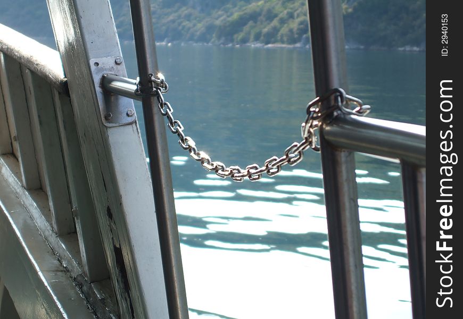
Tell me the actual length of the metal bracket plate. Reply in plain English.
The overall length of the metal bracket plate works out to 0.16 m.

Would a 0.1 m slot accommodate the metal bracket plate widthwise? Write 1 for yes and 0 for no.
1

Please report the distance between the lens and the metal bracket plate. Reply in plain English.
Judging by eye, the metal bracket plate is 1.98 m from the camera.

